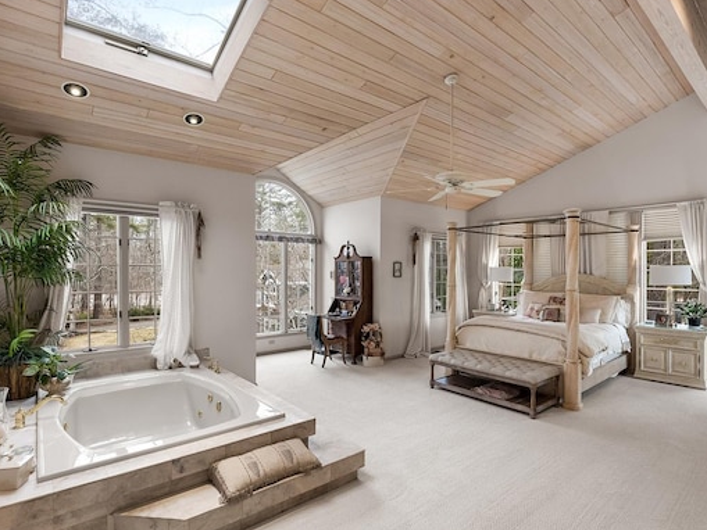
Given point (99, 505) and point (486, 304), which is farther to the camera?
point (486, 304)

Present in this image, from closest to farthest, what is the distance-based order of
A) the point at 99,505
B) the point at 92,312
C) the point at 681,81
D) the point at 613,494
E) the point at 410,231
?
the point at 99,505 < the point at 613,494 < the point at 92,312 < the point at 681,81 < the point at 410,231

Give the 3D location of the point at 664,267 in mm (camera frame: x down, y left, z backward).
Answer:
(31, -3814, -4824)

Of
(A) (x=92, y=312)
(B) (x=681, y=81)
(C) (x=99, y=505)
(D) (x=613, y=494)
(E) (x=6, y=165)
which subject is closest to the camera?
(C) (x=99, y=505)

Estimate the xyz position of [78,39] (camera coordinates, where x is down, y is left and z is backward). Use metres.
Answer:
(-1.51, 1.85, -2.77)

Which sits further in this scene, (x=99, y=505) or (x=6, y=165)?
(x=6, y=165)

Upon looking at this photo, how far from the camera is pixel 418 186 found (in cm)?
606

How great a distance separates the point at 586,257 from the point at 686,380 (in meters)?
2.02

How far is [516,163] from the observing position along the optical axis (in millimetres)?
6028

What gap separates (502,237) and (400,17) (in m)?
4.90

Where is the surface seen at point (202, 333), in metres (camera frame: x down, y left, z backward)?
(0.76, 1.66, -4.42)

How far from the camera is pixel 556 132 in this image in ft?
17.6

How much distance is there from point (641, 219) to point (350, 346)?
4.48m

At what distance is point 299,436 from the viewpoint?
9.16 ft

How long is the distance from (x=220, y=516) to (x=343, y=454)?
853 mm

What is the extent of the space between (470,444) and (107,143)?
13.7 feet

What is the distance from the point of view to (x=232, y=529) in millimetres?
2164

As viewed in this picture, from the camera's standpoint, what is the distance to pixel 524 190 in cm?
676

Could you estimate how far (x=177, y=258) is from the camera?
13.5ft

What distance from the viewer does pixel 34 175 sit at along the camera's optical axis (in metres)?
3.28

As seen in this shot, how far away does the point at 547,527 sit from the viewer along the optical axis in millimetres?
2156

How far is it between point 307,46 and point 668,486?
13.0 ft

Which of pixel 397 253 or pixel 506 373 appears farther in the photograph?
pixel 397 253
